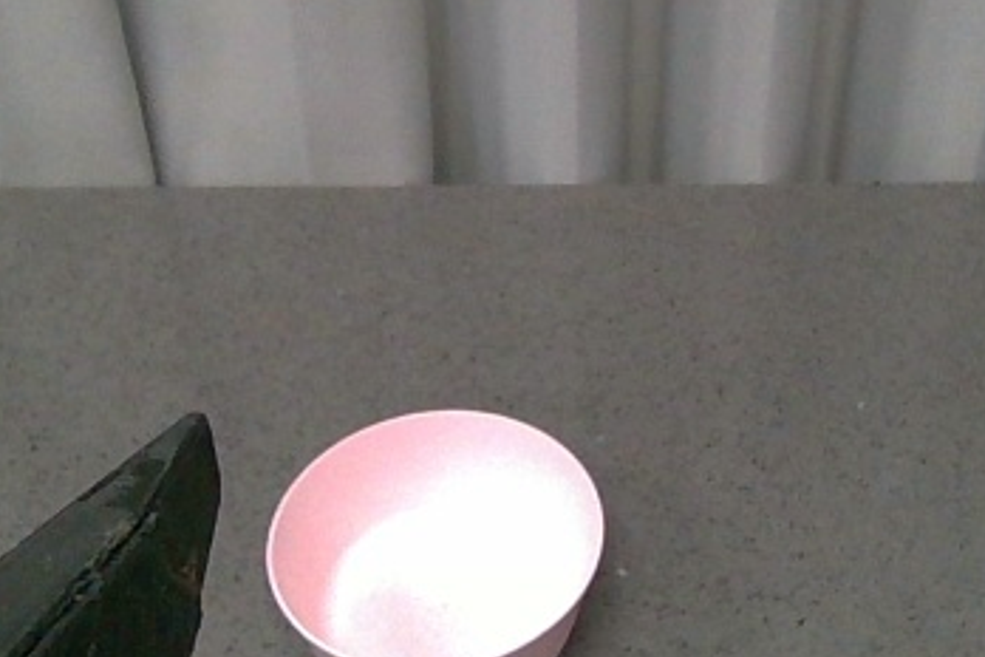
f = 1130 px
Operator: Left/right offset of the bowl located at <440, 559> with respect to the end effector? Round it. Say it as you would aloud.
Robot: Left six centimetres.
Operator: How much reach is still needed along the approach axis to get level with the bowl located at <440, 559>? Round it. Say it as you would aloud.
Robot: Twenty-three centimetres.
Operator: What's the image-vertical offset of the bowl located at <440, 559> from the gripper's line in the wrist camera? Round it. Say it as you would aloud.
Robot: Down twenty-seven centimetres.
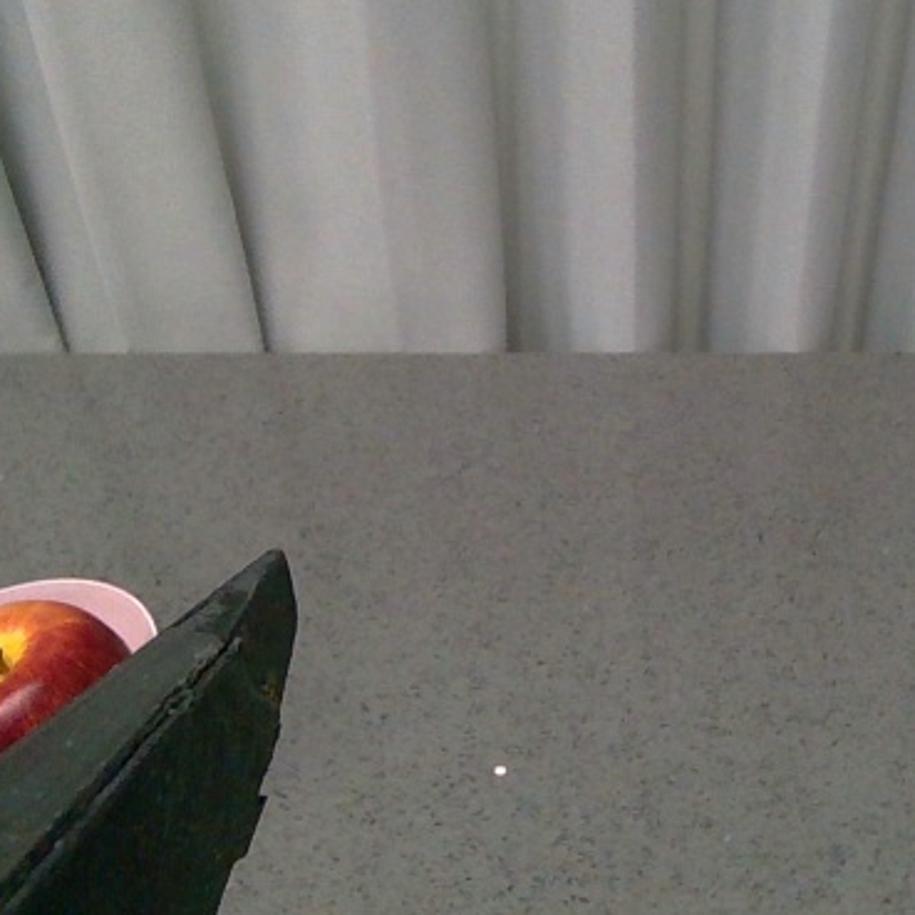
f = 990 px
Operator: Left/right offset of the apple located at <3, 685> with respect to the end effector? Round it. Say it as you would aloud.
Robot: Left twenty-two centimetres.
Operator: How much reach is still needed along the approach axis to get level with the apple located at <3, 685>? Round it. Say it as you would aloud.
Robot: Seventeen centimetres.
Operator: What's the image-vertical offset of the apple located at <3, 685> from the gripper's line in the wrist camera? Round it. Say it as you would aloud.
Robot: Down twenty-one centimetres.
